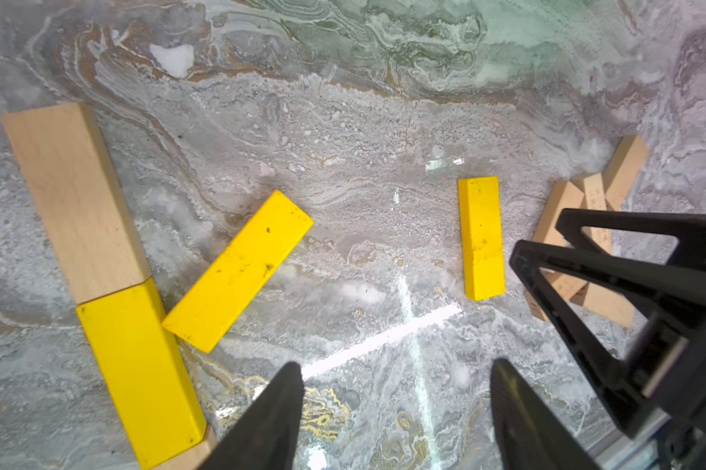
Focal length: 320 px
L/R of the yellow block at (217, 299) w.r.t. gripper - left
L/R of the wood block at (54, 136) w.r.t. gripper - left
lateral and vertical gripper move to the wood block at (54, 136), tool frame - 164 millimetres left / 43 millimetres up
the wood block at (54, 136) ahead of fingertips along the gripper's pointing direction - 84 millimetres
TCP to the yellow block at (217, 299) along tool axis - 72 millimetres
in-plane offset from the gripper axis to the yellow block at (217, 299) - 101 millimetres left / 41 millimetres down
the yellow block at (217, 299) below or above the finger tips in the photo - above
